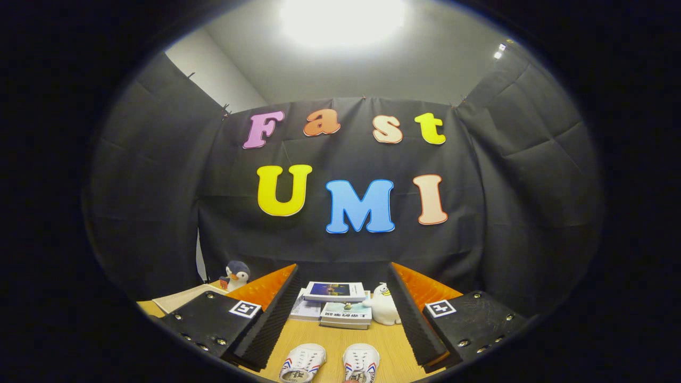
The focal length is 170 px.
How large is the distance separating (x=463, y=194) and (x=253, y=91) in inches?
115.58

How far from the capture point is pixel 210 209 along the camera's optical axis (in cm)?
92.8

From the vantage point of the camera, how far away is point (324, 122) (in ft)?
3.46

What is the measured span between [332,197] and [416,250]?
0.57m

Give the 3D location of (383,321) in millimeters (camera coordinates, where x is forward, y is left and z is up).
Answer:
(442, -131, -484)

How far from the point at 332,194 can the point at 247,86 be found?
2.40 meters

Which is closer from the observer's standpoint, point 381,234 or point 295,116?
point 381,234

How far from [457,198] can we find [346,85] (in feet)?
7.26

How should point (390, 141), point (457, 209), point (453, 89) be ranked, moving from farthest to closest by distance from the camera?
1. point (453, 89)
2. point (390, 141)
3. point (457, 209)

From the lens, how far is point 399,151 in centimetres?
97.6

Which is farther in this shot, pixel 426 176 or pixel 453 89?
pixel 453 89

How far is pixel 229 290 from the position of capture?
0.50 metres

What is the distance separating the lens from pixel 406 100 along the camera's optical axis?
1.08m

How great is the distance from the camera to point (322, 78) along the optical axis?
72.79 inches

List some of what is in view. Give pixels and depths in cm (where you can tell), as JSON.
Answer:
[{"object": "wooden table", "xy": [340, 341]}, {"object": "white plush toy", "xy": [383, 305], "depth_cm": 47.0}, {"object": "penguin plush", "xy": [235, 275], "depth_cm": 51.2}, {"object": "pale flat sheet", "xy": [183, 297]}]

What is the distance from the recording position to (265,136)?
105.0cm

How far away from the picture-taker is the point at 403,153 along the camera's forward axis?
0.97 meters

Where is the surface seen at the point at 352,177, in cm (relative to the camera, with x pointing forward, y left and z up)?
(96.4, -3.9, 13.4)
